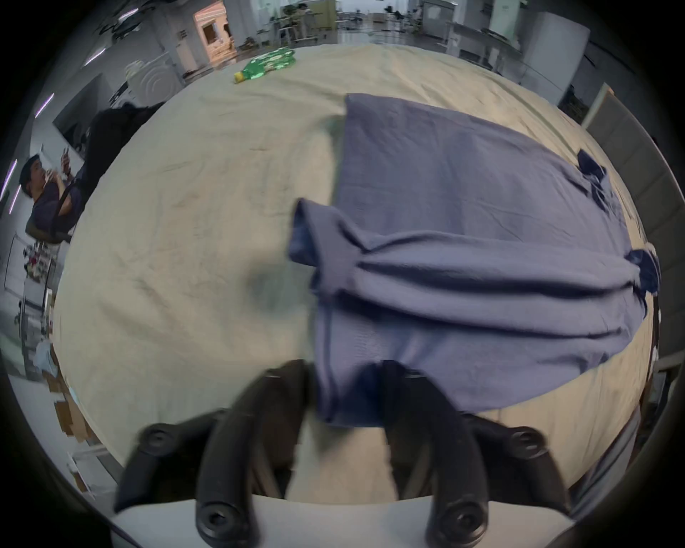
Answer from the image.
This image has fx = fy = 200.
Estimate how far from the lens point (458, 389) is. No need to be exact.
112 millimeters
How far would I have to move to get from point (225, 198) to point (458, 389) in a straight line? No need to be exact.
244 millimeters
Give the 3D distance separating point (406, 332) and point (233, 381). No need to be exact.
118 millimeters
Guess how far point (233, 381) is from the lens. No need to be exact.
111 millimeters
Is point (475, 256) further back in the scene than point (225, 198)? Reply YES or NO.
NO
